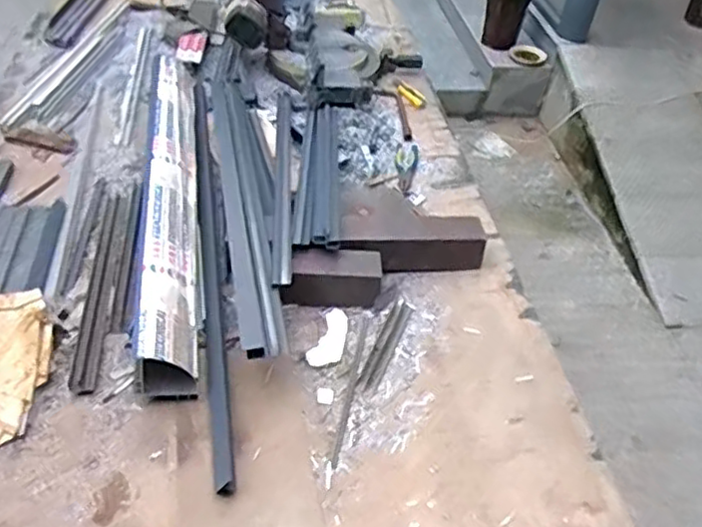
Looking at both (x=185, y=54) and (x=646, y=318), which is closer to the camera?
(x=185, y=54)

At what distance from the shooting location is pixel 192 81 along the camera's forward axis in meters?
1.89

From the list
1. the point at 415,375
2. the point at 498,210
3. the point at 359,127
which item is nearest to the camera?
the point at 415,375

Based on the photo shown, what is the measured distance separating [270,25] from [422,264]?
93.7 centimetres

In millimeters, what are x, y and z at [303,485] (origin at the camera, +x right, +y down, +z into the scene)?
(-71, 333, 1028)

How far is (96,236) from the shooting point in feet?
4.64

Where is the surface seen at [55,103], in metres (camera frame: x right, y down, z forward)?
(-0.747, -0.404, 1.729)

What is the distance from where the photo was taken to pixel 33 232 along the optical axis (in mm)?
1392

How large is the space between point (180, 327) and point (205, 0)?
143.1 centimetres

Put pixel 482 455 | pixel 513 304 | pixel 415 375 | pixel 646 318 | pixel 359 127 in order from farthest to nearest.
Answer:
pixel 646 318, pixel 359 127, pixel 513 304, pixel 415 375, pixel 482 455

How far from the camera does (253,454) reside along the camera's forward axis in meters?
1.06

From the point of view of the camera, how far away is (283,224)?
141.3 centimetres

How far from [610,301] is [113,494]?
78.97 inches

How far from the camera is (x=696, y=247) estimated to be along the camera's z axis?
2.67 m

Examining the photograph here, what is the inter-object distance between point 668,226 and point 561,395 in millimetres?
1797

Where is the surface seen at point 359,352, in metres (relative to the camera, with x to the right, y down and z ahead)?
(0.016, 0.165, 1.263)

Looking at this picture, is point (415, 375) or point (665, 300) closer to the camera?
point (415, 375)

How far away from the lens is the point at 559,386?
1210 millimetres

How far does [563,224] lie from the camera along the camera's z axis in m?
2.82

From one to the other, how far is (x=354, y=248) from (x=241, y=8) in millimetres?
914

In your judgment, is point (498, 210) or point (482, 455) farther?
point (498, 210)

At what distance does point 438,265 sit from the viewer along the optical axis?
1.44m

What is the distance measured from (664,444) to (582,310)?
21.69 inches
